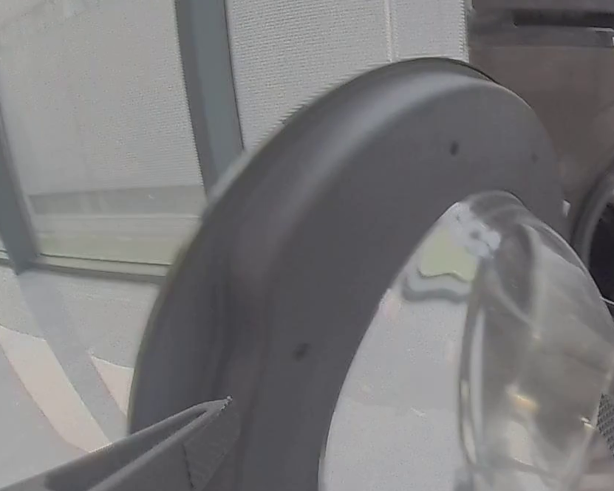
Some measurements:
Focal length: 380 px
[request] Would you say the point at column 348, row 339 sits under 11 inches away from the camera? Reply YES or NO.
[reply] YES
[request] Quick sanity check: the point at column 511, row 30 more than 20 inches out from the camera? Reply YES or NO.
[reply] NO
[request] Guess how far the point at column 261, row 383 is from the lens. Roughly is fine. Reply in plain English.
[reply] From the lens, the point at column 261, row 383 is about 6 inches away.
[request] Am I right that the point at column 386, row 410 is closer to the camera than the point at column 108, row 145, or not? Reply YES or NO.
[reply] YES
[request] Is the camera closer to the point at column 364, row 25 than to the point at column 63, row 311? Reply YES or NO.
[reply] YES
